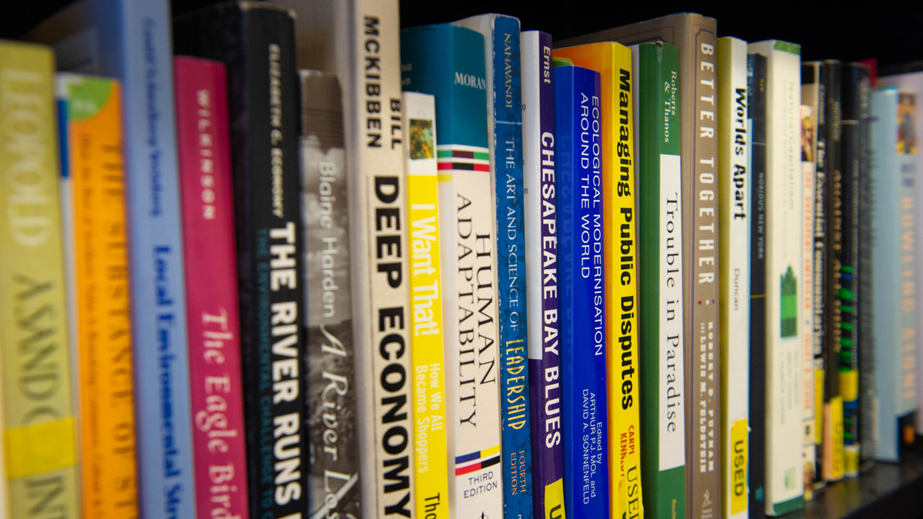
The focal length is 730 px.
How far should the jaws open to grab the orange book spine at <98, 292>?
Options: 31 mm | 16 mm
16 mm
Can you tell how far the white book spine at <781, 276> is from the camera?
Options: 362 mm | 686 mm
362 mm
length the black book spine at <851, 257> please
Options: 156 mm | 492 mm | 229 mm | 336 mm
229 mm
How much length does the blue book spine at <892, 265> have?
Options: 451 mm | 215 mm
215 mm
which one closer to camera, the black book spine at <851, 257> or the orange book spine at <98, 292>?
Options: the orange book spine | the black book spine
the orange book spine
